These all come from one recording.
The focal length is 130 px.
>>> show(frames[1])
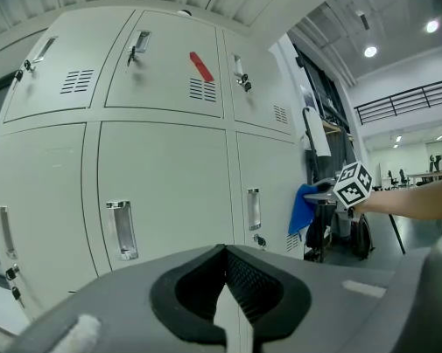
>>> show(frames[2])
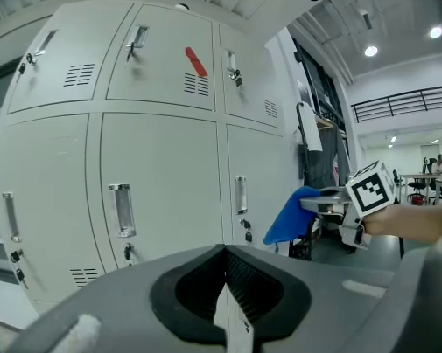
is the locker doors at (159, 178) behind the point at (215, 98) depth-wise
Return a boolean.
False
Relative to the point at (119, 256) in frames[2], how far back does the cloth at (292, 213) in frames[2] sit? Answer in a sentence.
The cloth at (292, 213) in frames[2] sits 3.2 inches further back.
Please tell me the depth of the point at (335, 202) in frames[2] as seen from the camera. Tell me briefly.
About 8.6 inches.
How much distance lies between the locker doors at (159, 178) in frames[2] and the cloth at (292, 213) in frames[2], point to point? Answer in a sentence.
I get 12.1 inches.
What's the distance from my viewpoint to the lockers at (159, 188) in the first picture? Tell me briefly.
Close to 8.8 inches.
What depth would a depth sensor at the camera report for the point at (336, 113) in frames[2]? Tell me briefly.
Estimated at 111.0 inches.
